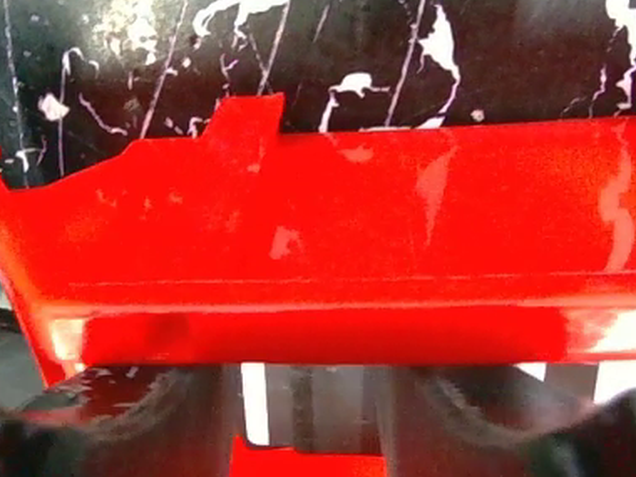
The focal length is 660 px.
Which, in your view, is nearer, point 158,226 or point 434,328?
point 434,328

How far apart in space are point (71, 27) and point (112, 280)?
7.9 cm

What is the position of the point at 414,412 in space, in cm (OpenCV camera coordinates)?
(1.4, 2.4, 9.4)

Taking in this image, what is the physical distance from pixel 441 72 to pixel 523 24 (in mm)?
20

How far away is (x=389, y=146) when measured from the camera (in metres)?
0.140

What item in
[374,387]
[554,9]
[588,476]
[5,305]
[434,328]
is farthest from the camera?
[5,305]

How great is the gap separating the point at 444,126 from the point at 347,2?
3.6 cm

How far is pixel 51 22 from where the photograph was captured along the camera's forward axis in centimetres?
14.2

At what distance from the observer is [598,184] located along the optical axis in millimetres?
115

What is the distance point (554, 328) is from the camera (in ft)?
0.265

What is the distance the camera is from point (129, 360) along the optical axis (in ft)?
0.298

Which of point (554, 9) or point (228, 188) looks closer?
point (228, 188)

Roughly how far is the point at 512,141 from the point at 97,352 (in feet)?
0.303

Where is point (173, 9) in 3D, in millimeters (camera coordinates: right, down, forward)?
(-31, -50, 139)

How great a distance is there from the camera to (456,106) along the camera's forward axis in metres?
0.146

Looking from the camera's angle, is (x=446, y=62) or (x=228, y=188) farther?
(x=446, y=62)

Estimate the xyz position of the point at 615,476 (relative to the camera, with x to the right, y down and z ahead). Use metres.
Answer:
(0.018, 0.015, 0.041)

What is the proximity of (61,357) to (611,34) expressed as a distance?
0.122 meters

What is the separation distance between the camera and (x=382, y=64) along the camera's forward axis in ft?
0.466

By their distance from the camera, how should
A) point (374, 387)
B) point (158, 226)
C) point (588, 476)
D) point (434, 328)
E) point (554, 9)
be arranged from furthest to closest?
point (374, 387), point (554, 9), point (158, 226), point (434, 328), point (588, 476)

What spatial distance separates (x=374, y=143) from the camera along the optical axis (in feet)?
0.464

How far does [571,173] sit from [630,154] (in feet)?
0.048

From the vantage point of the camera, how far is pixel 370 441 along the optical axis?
0.587 ft
